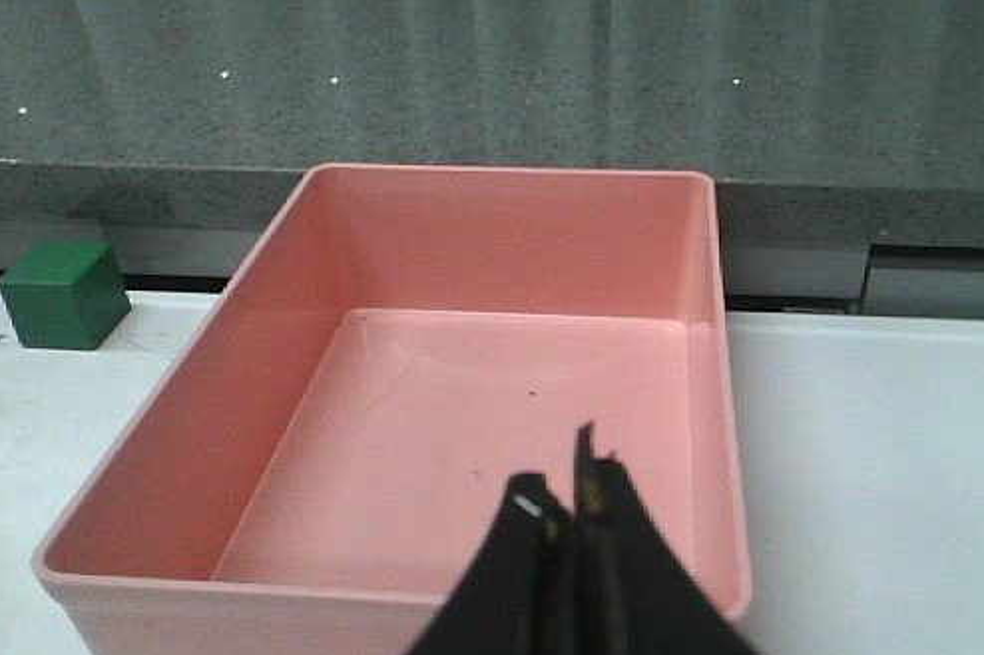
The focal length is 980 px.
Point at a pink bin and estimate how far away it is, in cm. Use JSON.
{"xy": [413, 343], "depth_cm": 59.7}
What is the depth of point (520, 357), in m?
0.582
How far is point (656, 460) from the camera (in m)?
0.506
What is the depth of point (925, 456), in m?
0.511
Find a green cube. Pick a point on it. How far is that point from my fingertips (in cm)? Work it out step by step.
Where the fingertips would meet: pixel (576, 544), depth ≈ 11.7 cm
Green cube: pixel (64, 293), depth ≈ 58.2 cm
Ahead = object depth - fingertip depth = 58.2 - 11.7 = 46.5 cm
Right of the fingertips ≈ -29.0 cm
Down from the fingertips ≈ -2.1 cm
Distance = √(ahead² + right² + down²) = √(46.5² + (-29.0)² + (-2.1)²) = 54.8 cm
